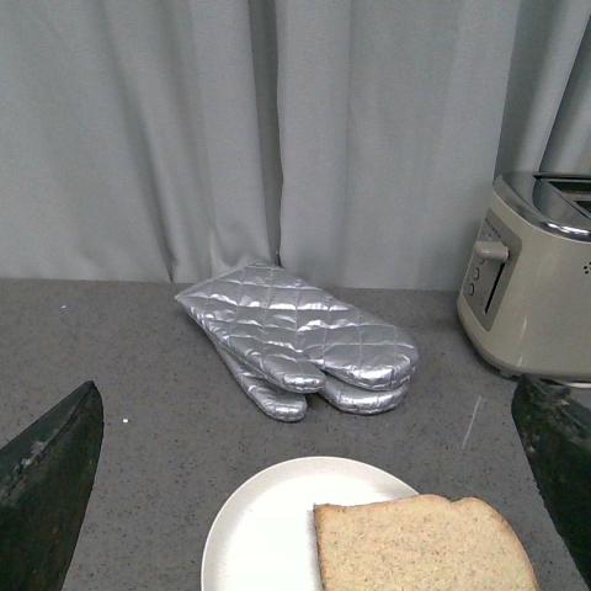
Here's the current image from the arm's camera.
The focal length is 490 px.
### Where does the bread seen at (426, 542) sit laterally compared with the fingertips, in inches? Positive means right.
4.5

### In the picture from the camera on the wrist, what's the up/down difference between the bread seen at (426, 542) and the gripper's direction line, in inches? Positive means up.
-10.2

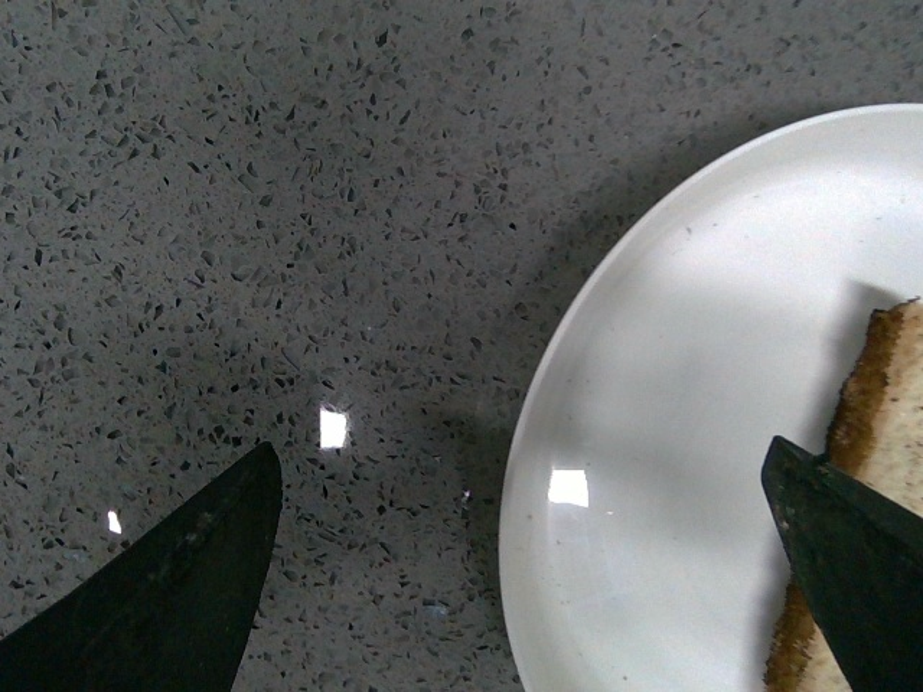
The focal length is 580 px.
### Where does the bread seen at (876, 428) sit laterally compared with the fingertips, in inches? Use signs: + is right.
3.3

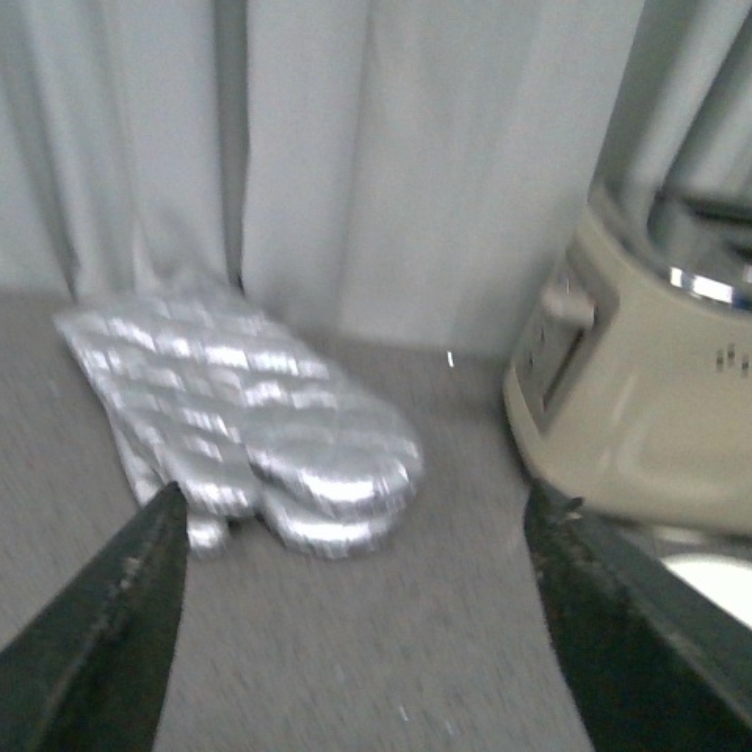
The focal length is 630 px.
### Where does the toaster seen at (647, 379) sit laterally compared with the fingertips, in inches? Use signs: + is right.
7.6

